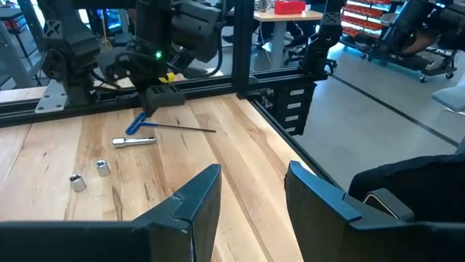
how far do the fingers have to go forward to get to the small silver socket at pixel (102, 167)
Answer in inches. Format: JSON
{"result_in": 8.5}
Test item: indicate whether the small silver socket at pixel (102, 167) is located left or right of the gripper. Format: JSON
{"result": "left"}
